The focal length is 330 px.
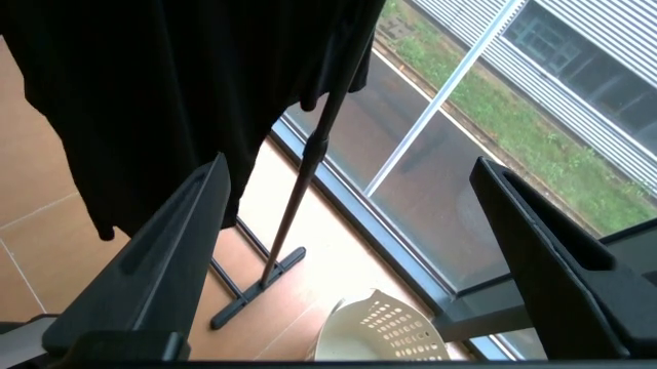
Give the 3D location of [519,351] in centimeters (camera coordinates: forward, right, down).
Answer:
(118.3, 69.1, 59.5)

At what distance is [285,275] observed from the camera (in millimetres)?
1186

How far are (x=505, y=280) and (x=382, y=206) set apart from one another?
54.4 cm

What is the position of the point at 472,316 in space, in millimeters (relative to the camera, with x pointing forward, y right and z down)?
(1014, 445, 400)

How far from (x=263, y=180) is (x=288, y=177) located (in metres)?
0.11

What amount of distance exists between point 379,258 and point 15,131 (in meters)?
1.38

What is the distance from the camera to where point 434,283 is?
129.6 centimetres

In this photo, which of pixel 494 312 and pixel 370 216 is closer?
pixel 494 312

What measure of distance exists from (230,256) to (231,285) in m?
0.10

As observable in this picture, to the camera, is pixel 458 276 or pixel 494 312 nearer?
pixel 494 312

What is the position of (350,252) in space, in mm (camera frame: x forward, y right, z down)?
(1292, 87, 258)

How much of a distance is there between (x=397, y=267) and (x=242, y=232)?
0.61m

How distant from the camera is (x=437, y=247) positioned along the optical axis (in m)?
1.32

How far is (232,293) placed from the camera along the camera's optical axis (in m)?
1.11

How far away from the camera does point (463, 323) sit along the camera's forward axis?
103.3 cm

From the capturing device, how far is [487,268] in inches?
46.39

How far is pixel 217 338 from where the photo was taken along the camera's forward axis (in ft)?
3.40

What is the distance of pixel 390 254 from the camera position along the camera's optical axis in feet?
4.25

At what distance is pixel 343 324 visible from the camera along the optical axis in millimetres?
1066

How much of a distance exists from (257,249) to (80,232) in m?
0.56
